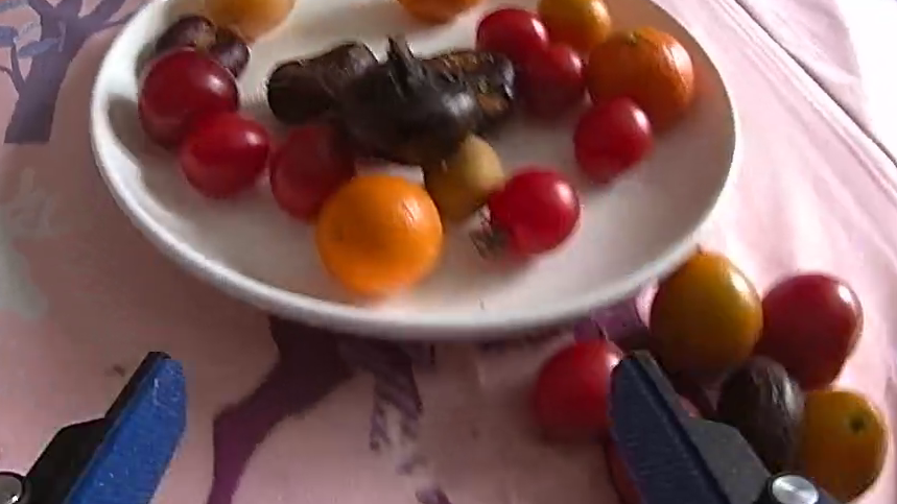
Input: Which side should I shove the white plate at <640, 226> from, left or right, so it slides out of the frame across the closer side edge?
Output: Left
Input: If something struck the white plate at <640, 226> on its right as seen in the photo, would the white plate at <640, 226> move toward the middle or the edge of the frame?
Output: The middle
